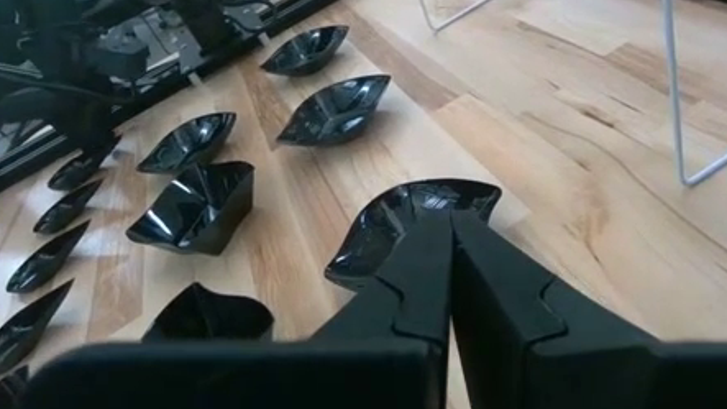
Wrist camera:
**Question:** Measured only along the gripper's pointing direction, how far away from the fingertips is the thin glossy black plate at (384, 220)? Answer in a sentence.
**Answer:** Ignoring sideways offset, the thin glossy black plate at (384, 220) is ahead of the fingertips along the gripper's axis by 192 mm.

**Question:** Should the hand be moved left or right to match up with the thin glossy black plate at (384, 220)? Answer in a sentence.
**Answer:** Relative to the end effector, the thin glossy black plate at (384, 220) falls on the left.

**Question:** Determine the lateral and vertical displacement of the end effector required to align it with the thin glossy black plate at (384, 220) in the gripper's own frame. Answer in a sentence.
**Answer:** The in-plane displacement from the gripper axis to the thin glossy black plate at (384, 220) amounts to 19 mm left and 105 mm down.

